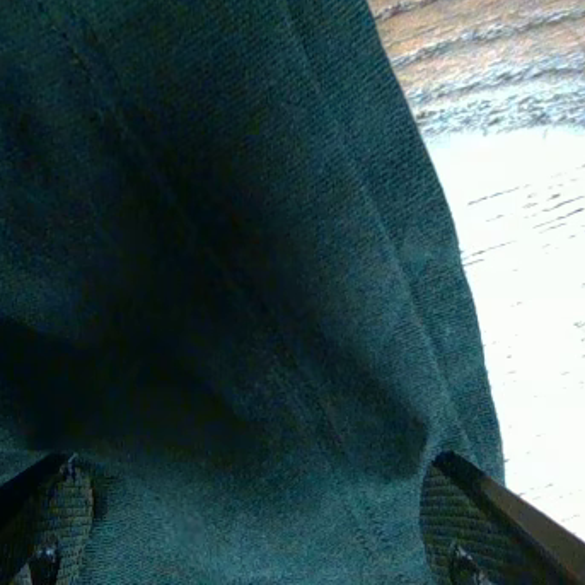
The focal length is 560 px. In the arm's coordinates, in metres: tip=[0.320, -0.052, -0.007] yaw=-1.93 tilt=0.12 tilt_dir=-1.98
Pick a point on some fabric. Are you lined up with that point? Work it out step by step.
Fabric: pixel (86, 236)
Where the gripper would land: (252, 471)
Gap right in the picture: about -0.023 m
Gap up in the picture: about 0.044 m
Picture right, in the arm's axes = (cos(yaw), sin(yaw)) = (cos(-1.93), sin(-1.93)) = (-0.352, -0.936)
Picture up, in the arm's axes = (-sin(yaw), cos(yaw)) = (0.936, -0.352)
Move = gap right * picture right + gap up * picture up = -0.023 * (-0.352, -0.936) + 0.044 * (0.936, -0.352) = (0.049, 0.006) m
Target = tip + move = (0.320, -0.052) + (0.049, 0.006) = (0.369, -0.046) m
Length of the move = sqrt(0.049^2 + 0.006^2) = 0.049 m
Lined up (within 0.02 m)? 0.049 >= 0.02, so no
